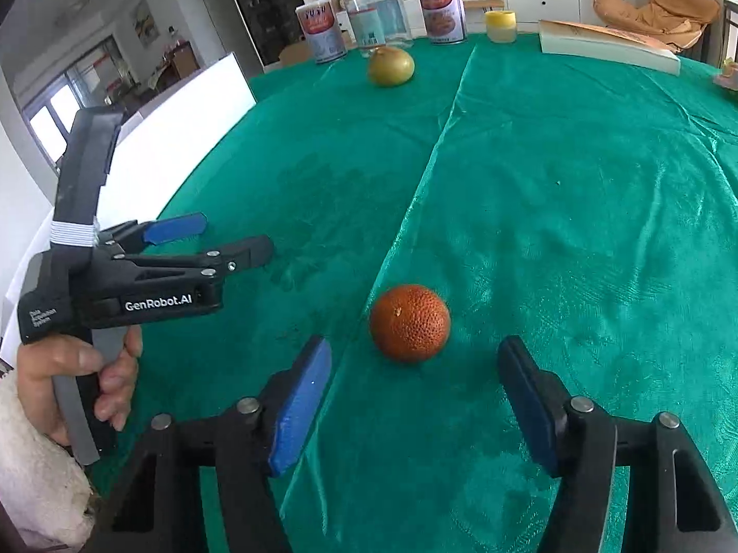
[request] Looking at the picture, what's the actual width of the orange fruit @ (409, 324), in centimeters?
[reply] ~3.1 cm
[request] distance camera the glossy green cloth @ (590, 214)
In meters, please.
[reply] ~0.158 m
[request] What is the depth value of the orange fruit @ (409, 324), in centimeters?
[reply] ~11.4 cm
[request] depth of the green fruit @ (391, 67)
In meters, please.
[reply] ~0.293 m
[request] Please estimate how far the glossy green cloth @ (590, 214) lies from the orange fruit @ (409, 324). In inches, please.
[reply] ~4.7 in
